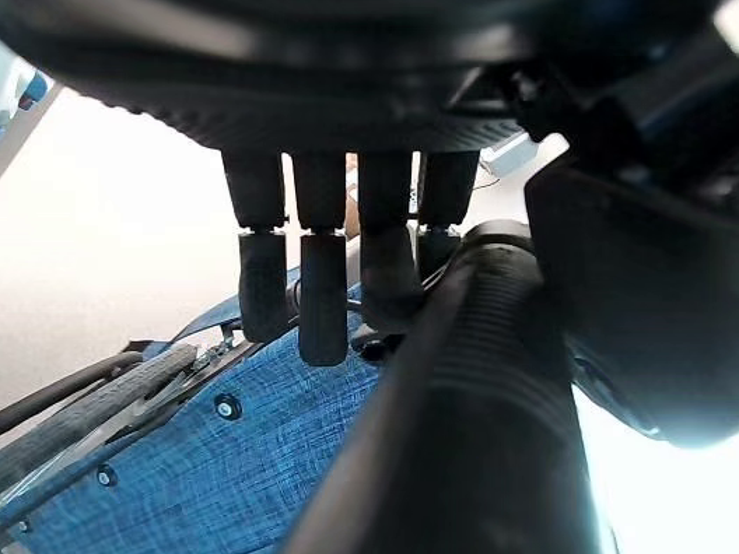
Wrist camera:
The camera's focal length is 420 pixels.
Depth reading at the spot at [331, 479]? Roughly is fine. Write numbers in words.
two inches
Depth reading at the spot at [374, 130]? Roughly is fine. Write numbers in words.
three inches
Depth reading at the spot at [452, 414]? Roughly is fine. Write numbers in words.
two inches
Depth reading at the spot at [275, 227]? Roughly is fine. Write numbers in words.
five inches
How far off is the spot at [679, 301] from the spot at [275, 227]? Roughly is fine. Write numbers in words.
four inches
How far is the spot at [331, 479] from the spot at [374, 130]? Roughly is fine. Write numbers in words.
two inches
